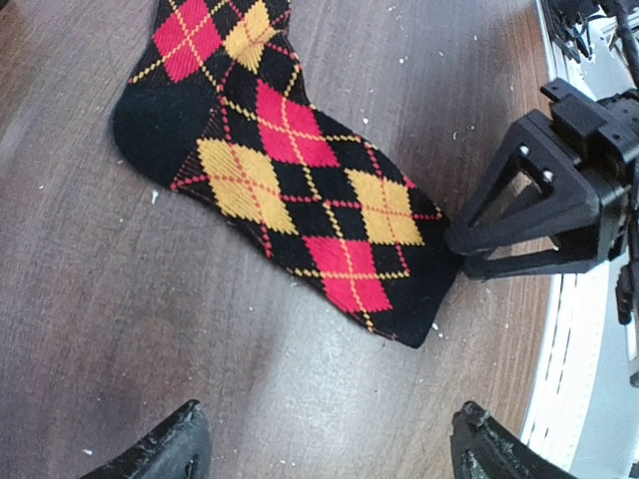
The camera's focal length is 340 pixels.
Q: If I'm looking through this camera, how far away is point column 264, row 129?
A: 14.7 centimeters
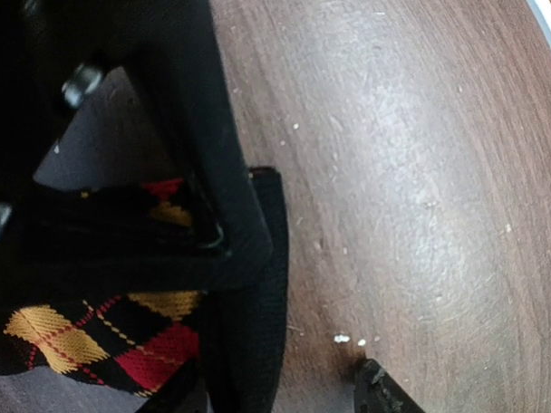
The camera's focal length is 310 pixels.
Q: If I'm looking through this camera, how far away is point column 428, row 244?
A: 8.8 centimeters
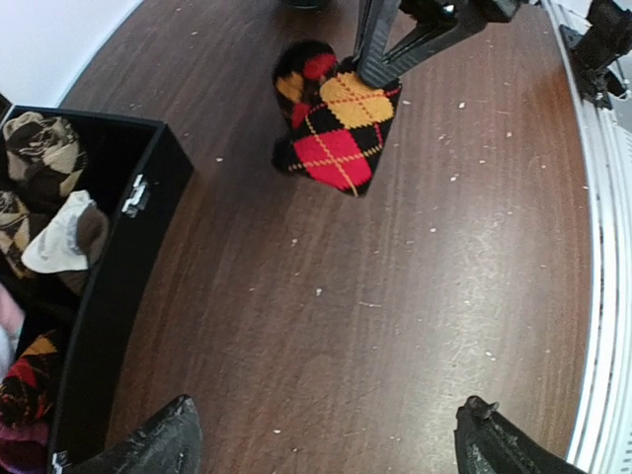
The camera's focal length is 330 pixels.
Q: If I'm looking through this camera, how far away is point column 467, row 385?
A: 25.3 centimeters
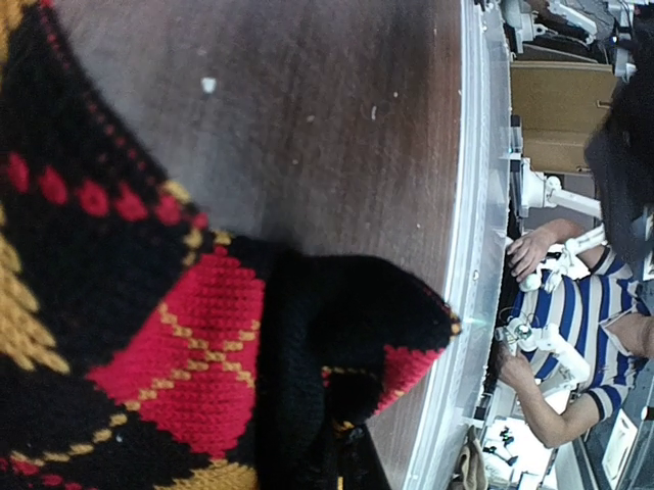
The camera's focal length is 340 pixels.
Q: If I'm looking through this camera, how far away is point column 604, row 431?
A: 250.8 centimeters
